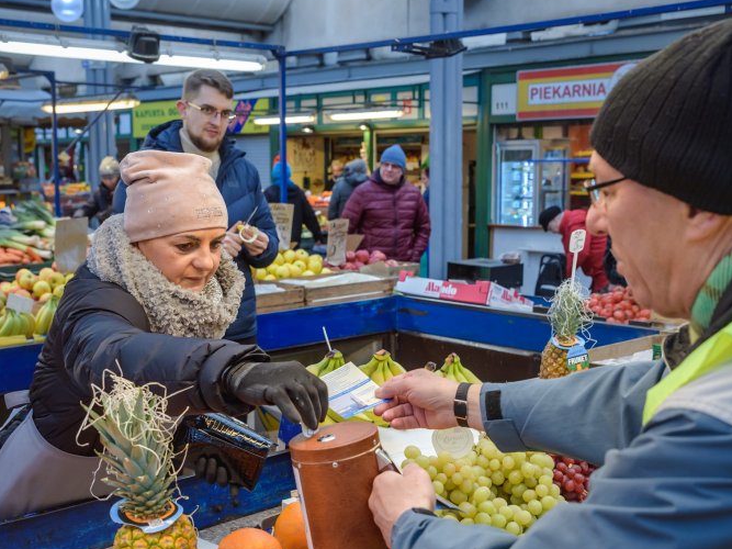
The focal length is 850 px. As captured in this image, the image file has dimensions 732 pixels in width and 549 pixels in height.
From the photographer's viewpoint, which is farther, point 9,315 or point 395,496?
point 9,315

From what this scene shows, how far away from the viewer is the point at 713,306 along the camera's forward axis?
3.46ft

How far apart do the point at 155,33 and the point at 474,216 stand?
772 centimetres

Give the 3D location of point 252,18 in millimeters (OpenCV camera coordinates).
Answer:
(-2110, -4777, 15942)

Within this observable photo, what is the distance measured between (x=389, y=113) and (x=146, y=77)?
7442 mm

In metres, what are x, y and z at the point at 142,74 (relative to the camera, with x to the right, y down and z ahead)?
(-4.85, -4.33, 18.43)

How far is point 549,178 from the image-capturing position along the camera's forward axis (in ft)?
39.8

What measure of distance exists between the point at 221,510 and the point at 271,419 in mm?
1315

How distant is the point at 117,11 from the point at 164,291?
46.6 ft

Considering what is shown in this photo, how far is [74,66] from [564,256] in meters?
14.7

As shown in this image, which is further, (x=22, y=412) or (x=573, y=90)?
(x=573, y=90)

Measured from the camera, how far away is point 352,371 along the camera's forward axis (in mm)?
2166

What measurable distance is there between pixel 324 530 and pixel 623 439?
1.84 feet

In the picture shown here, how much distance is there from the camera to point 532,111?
39.5ft

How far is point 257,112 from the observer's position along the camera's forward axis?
51.9 feet

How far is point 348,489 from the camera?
132 centimetres

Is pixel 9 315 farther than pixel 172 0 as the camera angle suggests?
No

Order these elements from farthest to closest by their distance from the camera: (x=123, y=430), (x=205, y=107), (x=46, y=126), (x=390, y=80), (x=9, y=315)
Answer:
1. (x=46, y=126)
2. (x=390, y=80)
3. (x=9, y=315)
4. (x=205, y=107)
5. (x=123, y=430)

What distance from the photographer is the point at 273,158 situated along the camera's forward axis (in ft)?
54.6

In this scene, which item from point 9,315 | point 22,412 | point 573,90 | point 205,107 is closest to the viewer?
point 22,412

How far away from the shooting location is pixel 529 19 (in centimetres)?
1231

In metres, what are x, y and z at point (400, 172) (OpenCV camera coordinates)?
(0.31, -0.92, 7.74)

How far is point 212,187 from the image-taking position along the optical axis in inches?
86.5
